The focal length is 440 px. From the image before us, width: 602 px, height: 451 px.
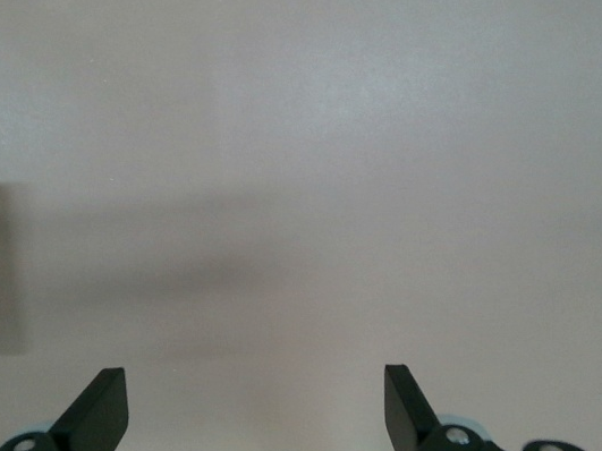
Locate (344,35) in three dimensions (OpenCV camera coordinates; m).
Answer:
(0.055, -0.245, 0.559)

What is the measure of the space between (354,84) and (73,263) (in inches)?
18.09

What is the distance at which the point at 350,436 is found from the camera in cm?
66.7

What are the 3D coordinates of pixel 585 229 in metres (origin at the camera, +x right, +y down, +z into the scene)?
(0.393, 0.005, 0.616)

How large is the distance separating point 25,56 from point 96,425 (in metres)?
0.593

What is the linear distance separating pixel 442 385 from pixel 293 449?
0.244 meters

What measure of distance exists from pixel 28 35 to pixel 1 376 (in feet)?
1.608

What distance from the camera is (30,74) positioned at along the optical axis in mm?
556

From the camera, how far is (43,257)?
0.604 meters

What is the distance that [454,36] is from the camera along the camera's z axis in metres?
0.563

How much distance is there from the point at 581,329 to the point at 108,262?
681 mm

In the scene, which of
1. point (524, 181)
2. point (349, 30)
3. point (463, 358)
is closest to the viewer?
point (349, 30)

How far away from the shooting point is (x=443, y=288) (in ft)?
2.061

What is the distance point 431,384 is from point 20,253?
2.035 ft

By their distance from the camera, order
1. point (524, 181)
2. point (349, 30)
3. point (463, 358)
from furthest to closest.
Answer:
point (463, 358) > point (524, 181) > point (349, 30)

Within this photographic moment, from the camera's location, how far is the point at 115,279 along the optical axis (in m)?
0.613

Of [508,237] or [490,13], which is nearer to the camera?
[490,13]

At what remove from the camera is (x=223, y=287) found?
61.9 centimetres

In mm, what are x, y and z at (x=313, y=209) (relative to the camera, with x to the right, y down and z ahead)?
(17, -23, 601)

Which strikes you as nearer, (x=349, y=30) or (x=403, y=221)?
(x=349, y=30)

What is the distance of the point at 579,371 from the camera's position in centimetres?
65.7

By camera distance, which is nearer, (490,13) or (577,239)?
(490,13)

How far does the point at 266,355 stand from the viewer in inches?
25.17
